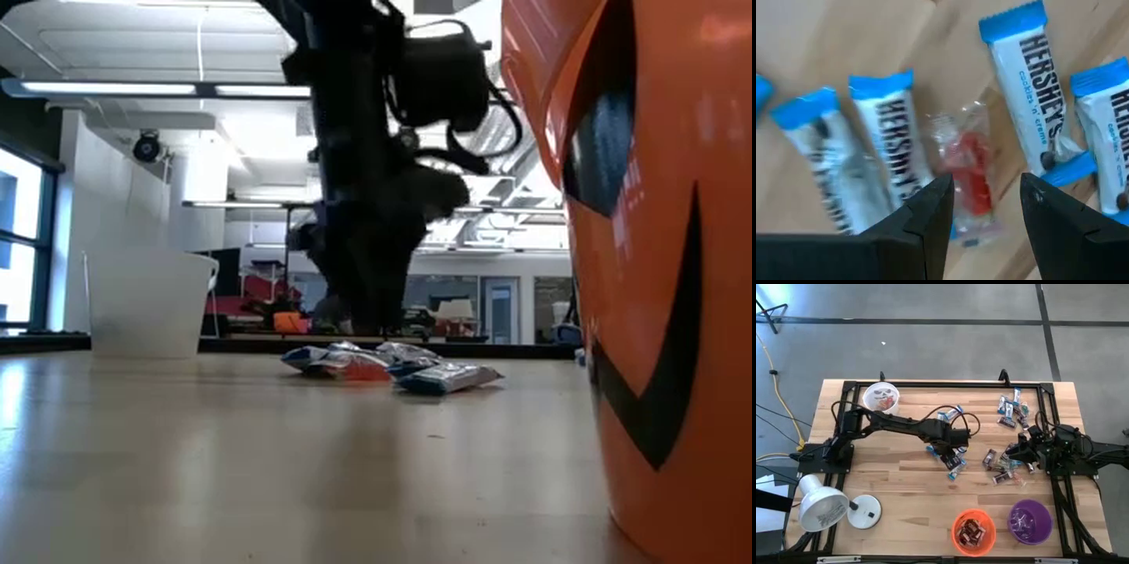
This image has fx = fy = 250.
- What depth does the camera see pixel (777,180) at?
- 150 mm
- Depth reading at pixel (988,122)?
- 132 mm
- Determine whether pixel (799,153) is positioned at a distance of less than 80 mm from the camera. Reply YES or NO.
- NO
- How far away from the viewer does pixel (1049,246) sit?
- 74 mm
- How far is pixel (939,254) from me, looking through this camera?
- 78 mm
